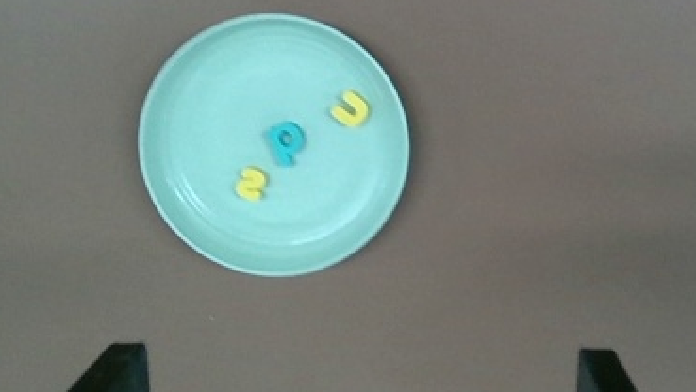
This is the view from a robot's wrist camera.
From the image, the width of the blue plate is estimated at 19.7 centimetres.
